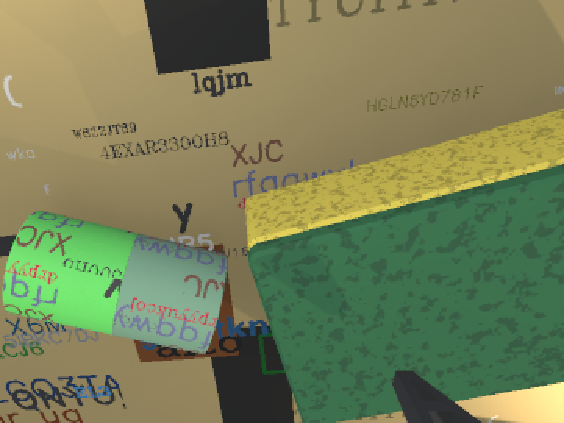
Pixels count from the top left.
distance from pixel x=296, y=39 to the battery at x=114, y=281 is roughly 0.083 m
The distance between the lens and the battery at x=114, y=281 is 0.111 m.
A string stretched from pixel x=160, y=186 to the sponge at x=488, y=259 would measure 0.094 m.
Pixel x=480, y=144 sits 0.127 m from the camera.
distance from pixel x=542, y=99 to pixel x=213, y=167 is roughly 0.097 m
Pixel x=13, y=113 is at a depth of 0.116 m.
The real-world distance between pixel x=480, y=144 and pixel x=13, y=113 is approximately 0.135 m.
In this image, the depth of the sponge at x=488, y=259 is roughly 0.111 m.
